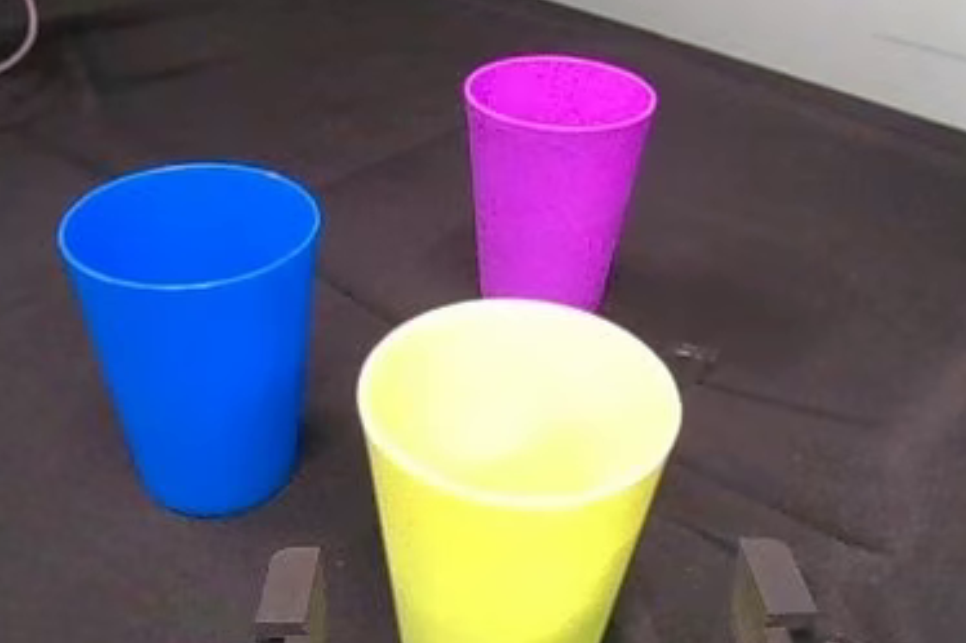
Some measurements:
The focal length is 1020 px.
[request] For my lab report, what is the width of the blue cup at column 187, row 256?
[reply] 5cm
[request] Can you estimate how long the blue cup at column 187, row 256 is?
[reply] 9cm
